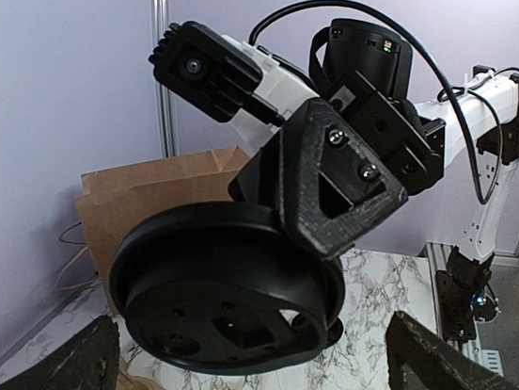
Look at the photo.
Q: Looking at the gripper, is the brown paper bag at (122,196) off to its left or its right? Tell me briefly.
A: To center on the brown paper bag at (122,196), the arm must translate left.
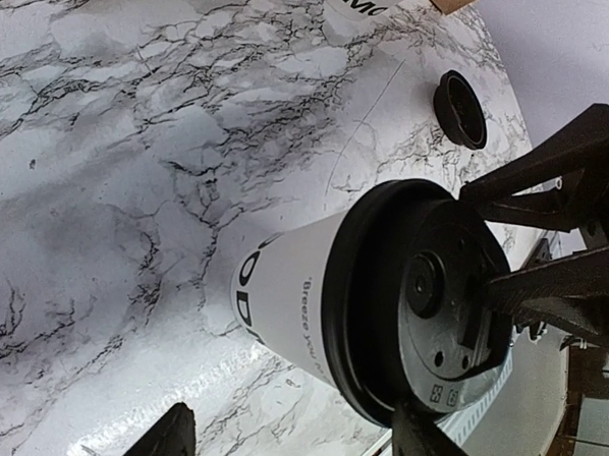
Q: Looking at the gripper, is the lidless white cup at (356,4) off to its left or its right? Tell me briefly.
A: To center on the lidless white cup at (356,4), the arm must translate right.
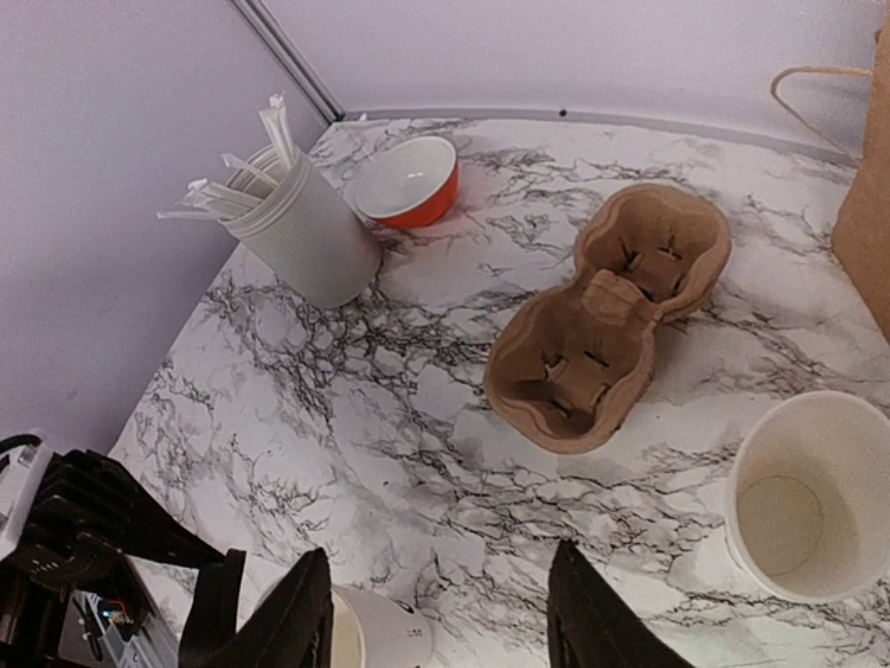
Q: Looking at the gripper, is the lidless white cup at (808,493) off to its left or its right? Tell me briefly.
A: To center on the lidless white cup at (808,493), the arm must translate right.
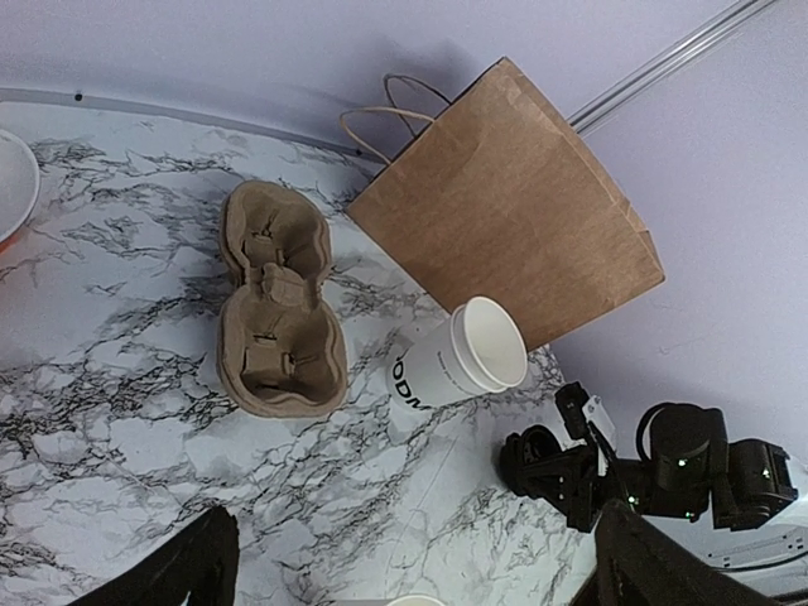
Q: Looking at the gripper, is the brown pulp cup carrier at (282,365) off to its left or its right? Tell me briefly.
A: To center on the brown pulp cup carrier at (282,365), the arm must translate left.
